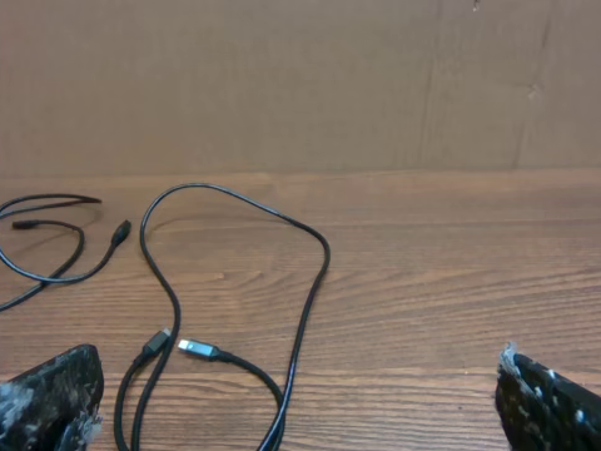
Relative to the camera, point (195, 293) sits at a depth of 14.9 inches.
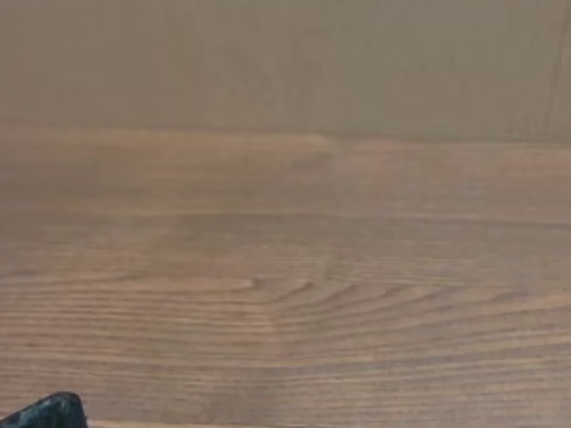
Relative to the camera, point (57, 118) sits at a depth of 26.4 inches.
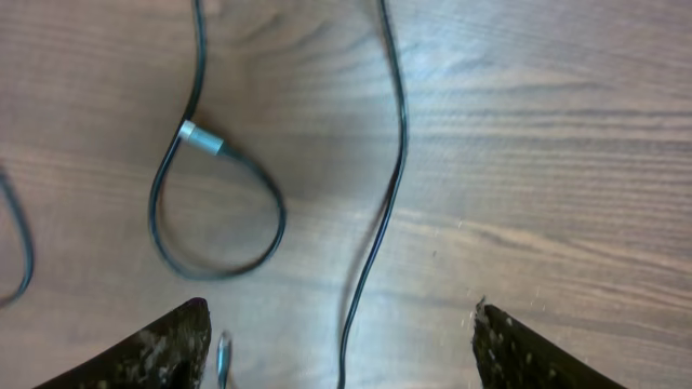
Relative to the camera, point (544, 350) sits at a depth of 2.6 inches.
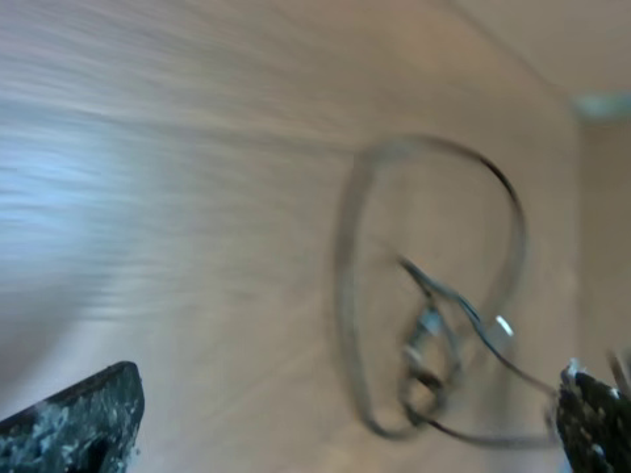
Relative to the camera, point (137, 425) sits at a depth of 3.9 inches.
